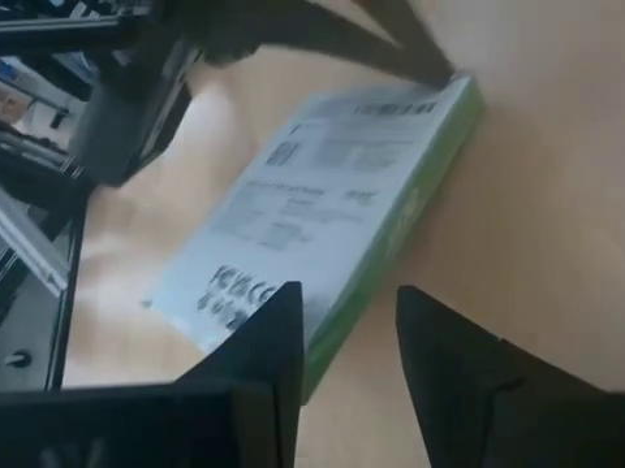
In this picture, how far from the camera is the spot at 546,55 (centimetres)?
13.2 cm.
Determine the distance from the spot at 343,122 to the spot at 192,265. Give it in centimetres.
I get 8.2 cm.
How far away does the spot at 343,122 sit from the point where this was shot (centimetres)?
It's about 16.9 cm away.
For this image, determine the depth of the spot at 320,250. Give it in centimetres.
Its depth is about 13.4 cm.
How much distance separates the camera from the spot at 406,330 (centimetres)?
Its depth is about 9.3 cm.
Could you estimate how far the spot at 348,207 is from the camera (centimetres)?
The spot at 348,207 sits about 14.0 cm away.
